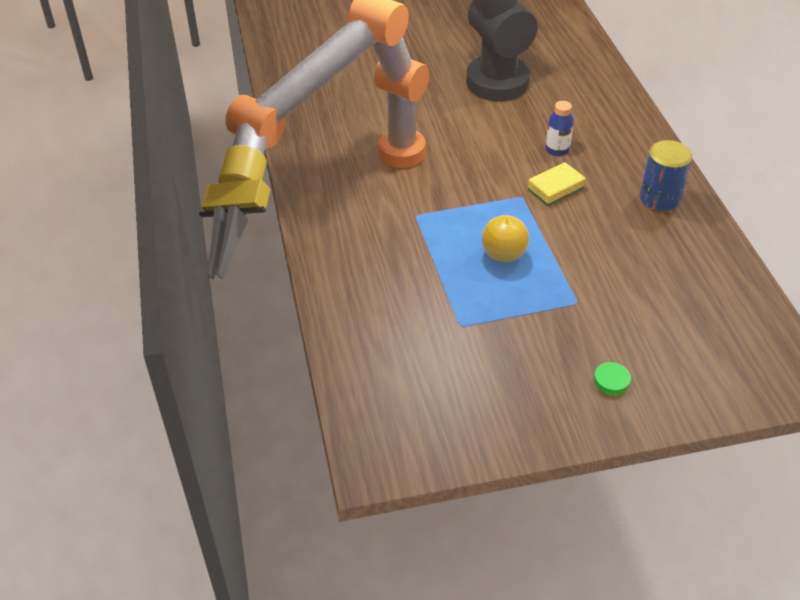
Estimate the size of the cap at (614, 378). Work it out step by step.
Real span ≈ 5.2 cm
Edges: (595, 374), (629, 382)
Span in the image = √((629 − 595)² + (382 − 374)²) = 35 px
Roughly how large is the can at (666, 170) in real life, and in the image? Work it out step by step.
Real span ≈ 12.5 cm
Edges: (656, 210), (674, 141)
Span in the image = √((674 − 656)² + (210 − 141)²) = 71 px
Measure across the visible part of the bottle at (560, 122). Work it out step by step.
Real span ≈ 10.7 cm
Edges: (556, 155), (564, 101)
Span in the image = √((564 − 556)² + (155 − 101)²) = 55 px
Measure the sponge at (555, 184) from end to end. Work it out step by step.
Real span ≈ 9.4 cm
Edges: (534, 195), (578, 173)
Span in the image = √((578 − 534)² + (195 − 173)²) = 49 px
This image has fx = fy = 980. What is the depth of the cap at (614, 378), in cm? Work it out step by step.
Depth = focal length × real span / span in the image = 980 × 5.2 / 35 = 145.6 cm
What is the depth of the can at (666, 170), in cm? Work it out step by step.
Depth = focal length × real span / span in the image = 980 × 12.5 / 71 = 172.5 cm
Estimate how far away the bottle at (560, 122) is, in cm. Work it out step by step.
Depth = focal length × real span / span in the image = 980 × 10.7 / 55 = 190.7 cm
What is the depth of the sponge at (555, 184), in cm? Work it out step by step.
Depth = focal length × real span / span in the image = 980 × 9.4 / 49 = 188.0 cm
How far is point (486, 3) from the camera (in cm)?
187.2
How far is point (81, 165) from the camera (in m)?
2.893
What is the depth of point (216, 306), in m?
2.497
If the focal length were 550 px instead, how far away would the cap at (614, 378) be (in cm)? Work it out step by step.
Depth = focal length × real span / span in the image = 550 × 5.2 / 35 = 81.7 cm
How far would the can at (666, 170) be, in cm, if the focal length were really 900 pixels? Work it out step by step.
Depth = focal length × real span / span in the image = 900 × 12.5 / 71 = 158.5 cm
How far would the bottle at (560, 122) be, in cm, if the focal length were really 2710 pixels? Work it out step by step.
Depth = focal length × real span / span in the image = 2710 × 10.7 / 55 = 527.2 cm
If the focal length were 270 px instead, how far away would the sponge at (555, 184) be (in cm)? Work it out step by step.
Depth = focal length × real span / span in the image = 270 × 9.4 / 49 = 51.8 cm
